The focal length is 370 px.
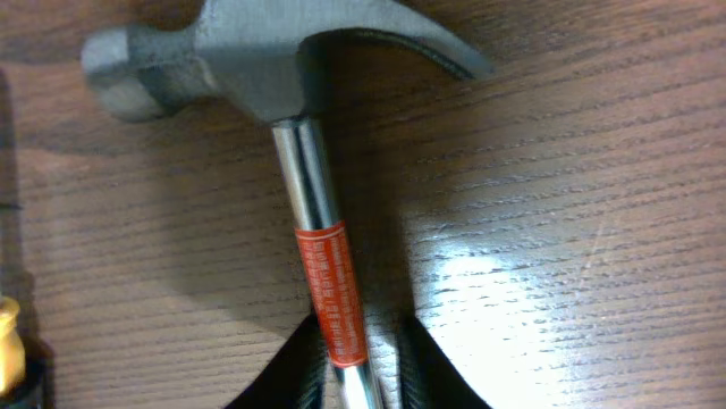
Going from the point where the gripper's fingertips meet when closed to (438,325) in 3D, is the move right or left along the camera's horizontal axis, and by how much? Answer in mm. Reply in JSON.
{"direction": "right", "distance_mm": 20}

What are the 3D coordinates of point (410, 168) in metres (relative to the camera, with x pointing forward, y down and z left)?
(0.080, -0.008, -0.010)

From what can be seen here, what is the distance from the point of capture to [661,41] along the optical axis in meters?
0.07

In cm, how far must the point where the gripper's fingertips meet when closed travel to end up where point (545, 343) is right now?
4.8

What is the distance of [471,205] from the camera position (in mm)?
83

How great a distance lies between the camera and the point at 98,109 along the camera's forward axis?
3.05 inches

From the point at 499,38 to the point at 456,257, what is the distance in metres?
0.05

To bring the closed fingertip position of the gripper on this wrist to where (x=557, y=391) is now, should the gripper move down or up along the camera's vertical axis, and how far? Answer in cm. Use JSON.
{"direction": "down", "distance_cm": 1.8}

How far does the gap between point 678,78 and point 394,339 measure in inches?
3.35

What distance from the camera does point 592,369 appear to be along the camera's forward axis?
9.9cm

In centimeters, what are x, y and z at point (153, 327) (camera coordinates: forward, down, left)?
(9.8, 3.3, 5.7)

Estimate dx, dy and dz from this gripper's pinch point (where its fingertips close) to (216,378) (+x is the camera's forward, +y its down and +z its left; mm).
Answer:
(8, 15, 41)

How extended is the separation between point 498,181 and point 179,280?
0.08 meters

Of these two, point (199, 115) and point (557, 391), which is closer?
point (199, 115)

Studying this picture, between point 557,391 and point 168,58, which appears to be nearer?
point 168,58

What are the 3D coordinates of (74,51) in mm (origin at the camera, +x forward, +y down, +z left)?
(73, -31, 59)

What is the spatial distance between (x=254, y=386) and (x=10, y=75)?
8.0 cm

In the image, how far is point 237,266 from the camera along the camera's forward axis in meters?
0.09

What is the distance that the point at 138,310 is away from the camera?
0.10 meters

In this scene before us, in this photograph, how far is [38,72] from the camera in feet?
0.25

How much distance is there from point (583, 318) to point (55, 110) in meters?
0.13

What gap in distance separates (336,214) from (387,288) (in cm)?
2.6

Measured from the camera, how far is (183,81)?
0.07m

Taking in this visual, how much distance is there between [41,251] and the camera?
0.295ft
